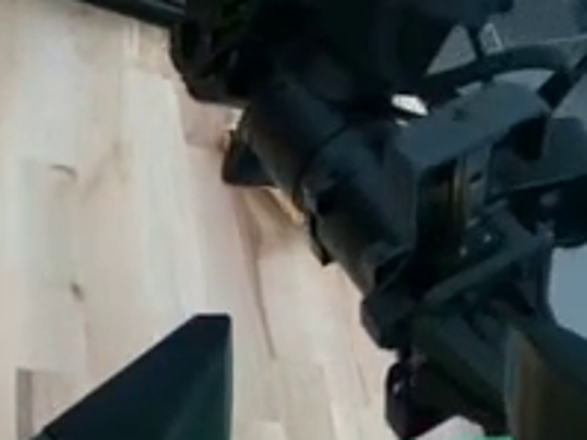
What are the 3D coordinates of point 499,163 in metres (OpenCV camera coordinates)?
(0.075, -0.021, 0.346)

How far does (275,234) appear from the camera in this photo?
72.0cm

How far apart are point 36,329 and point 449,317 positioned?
305 mm

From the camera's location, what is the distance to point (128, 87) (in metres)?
0.725

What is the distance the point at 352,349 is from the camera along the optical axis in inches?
27.26

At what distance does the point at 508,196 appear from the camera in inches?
14.07

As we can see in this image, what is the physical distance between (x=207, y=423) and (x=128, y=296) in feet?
1.757

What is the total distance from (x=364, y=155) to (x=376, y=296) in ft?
0.182

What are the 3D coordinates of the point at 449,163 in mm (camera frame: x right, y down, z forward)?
(51, -19, 311)

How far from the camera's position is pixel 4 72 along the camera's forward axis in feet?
2.173

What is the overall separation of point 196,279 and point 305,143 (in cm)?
27.9

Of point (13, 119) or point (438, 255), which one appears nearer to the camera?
point (438, 255)

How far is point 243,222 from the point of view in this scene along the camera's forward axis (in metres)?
0.708

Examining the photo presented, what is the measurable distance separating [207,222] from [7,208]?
0.150 meters

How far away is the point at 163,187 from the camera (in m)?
0.685

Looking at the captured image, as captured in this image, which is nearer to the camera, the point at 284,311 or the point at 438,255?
the point at 438,255

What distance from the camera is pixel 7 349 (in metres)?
0.543

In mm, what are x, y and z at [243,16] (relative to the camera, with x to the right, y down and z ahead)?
(-22, -88, 408)

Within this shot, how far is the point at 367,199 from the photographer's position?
36.3cm

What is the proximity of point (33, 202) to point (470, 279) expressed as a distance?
36.2 cm
